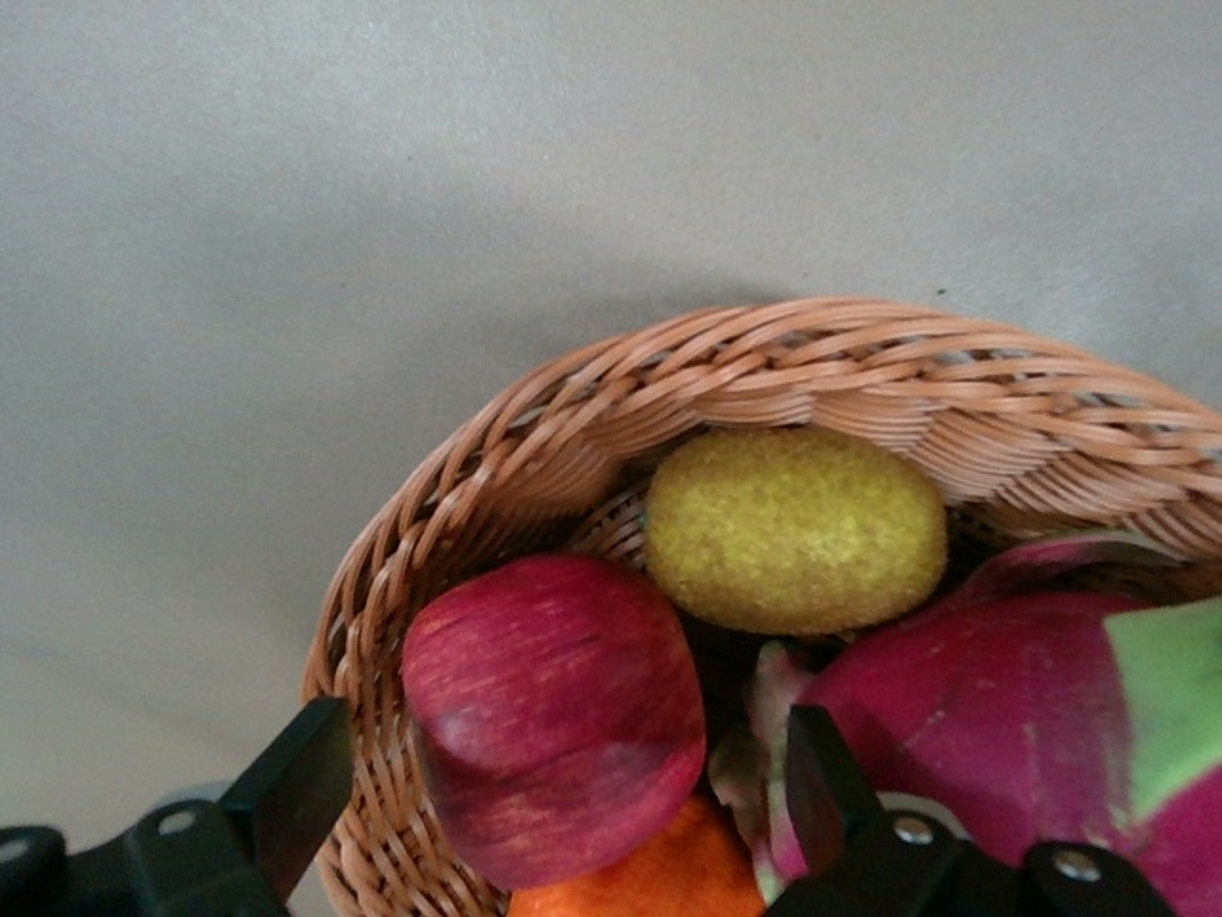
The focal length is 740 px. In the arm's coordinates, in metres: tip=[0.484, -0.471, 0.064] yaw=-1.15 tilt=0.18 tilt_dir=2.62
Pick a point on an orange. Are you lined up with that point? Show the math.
Orange: pixel (621, 885)
Going straight down, the gripper lands at: (570, 746)
Gap right in the picture ≈ 0.011 m
Gap up in the picture ≈ -0.037 m
Picture right, in the arm's axes = (cos(yaw), sin(yaw)) = (cos(-1.15), sin(-1.15)) = (0.408, -0.913)
Picture up, in the arm's axes = (-sin(yaw), cos(yaw)) = (0.913, 0.408)
Move = gap right × picture right + gap up × picture up = 0.011 × (0.408, -0.913) + (-0.037) × (0.913, 0.408) = (-0.029, -0.025) m
New position = tip + move = (0.484, -0.471) + (-0.029, -0.025) = (0.455, -0.496) m
Length of the move = √((-0.029)² + (-0.025)²) = 0.038 m
Lined up (within 0.02 m)? 0.038 ≥ 0.02, so no
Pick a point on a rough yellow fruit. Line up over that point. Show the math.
Rough yellow fruit: pixel (797, 530)
Going straight down, the gripper lands at: (570, 746)
Gap right in the picture ≈ 0.048 m
Gap up in the picture ≈ 0.051 m
Picture right, in the arm's axes = (cos(yaw), sin(yaw)) = (cos(-1.15), sin(-1.15)) = (0.408, -0.913)
Picture up, in the arm's axes = (-sin(yaw), cos(yaw)) = (0.913, 0.408)
Move = gap right × picture right + gap up × picture up = 0.048 × (0.408, -0.913) + 0.051 × (0.913, 0.408) = (0.066, -0.023) m
New position = tip + move = (0.484, -0.471) + (0.066, -0.023) = (0.550, -0.494) m
Length of the move = √(0.066² + (-0.023)²) = 0.070 m
Already lined up (within 0.02 m)? 0.070 ≥ 0.02, so no
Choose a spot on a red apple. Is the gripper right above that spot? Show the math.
Red apple: pixel (556, 717)
Going straight down, the gripper lands at: (570, 746)
Gap right in the picture ≈ 0.002 m
Gap up in the picture ≈ 0.017 m
Picture right, in the arm's axes = (cos(yaw), sin(yaw)) = (cos(-1.15), sin(-1.15)) = (0.408, -0.913)
Picture up, in the arm's axes = (-sin(yaw), cos(yaw)) = (0.913, 0.408)
Move = gap right × picture right + gap up × picture up = 0.002 × (0.408, -0.913) + 0.017 × (0.913, 0.408) = (0.016, 0.005) m
New position = tip + move = (0.484, -0.471) + (0.016, 0.005) = (0.500, -0.466) m
Length of the move = √(0.016² + 0.005²) = 0.017 m
Lined up (within 0.02 m)? 0.017 < 0.02, so yes
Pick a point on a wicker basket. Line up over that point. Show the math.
Wicker basket: pixel (575, 402)
Going straight down, the gripper lands at: (570, 746)
Gap right in the picture ≈ 0.003 m
Gap up in the picture ≈ 0.077 m
Picture right, in the arm's axes = (cos(yaw), sin(yaw)) = (cos(-1.15), sin(-1.15)) = (0.408, -0.913)
Picture up, in the arm's axes = (-sin(yaw), cos(yaw)) = (0.913, 0.408)
Move = gap right × picture right + gap up × picture up = 0.003 × (0.408, -0.913) + 0.077 × (0.913, 0.408) = (0.072, 0.029) m
New position = tip + move = (0.484, -0.471) + (0.072, 0.029) = (0.556, -0.442) m
Length of the move = √(0.072² + 0.029²) = 0.078 m
Already lined up (within 0.02 m)? 0.078 ≥ 0.02, so no
